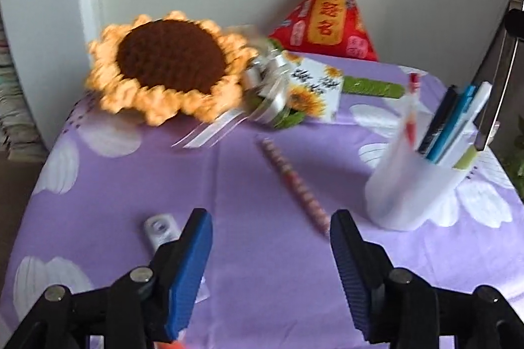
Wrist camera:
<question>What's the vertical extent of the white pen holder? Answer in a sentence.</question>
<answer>The white pen holder stands 8.5 centimeters high.</answer>
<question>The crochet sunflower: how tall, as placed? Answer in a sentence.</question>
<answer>In this pose, the height of the crochet sunflower is 8.5 centimeters.</answer>
